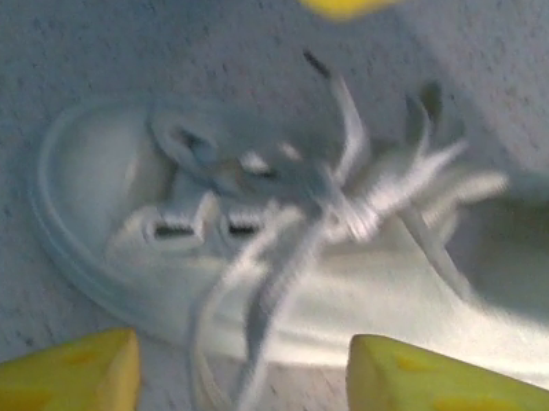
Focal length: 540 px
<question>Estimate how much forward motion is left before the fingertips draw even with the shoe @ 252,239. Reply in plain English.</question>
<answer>The forward distance from the fingertips along the gripper's pointing direction to the shoe @ 252,239 is 77 mm.</answer>
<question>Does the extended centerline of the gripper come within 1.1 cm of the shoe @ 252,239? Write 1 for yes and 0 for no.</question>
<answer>0</answer>
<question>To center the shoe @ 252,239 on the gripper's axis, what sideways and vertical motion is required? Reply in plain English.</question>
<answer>The in-plane displacement from the gripper axis to the shoe @ 252,239 amounts to 3 mm to the right and 28 mm down.</answer>
